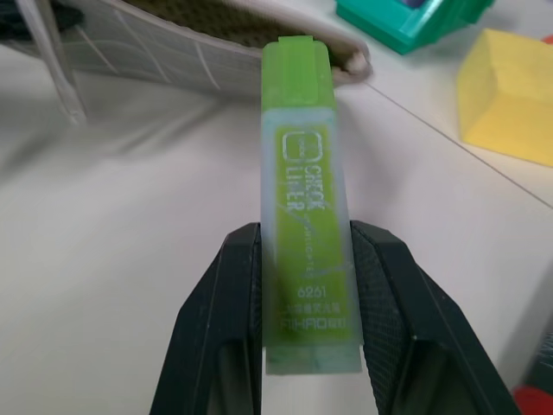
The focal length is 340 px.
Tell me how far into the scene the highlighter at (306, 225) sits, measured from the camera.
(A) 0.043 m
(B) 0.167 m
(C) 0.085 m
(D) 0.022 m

C

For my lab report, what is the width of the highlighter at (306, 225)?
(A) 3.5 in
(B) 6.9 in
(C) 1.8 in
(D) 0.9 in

D

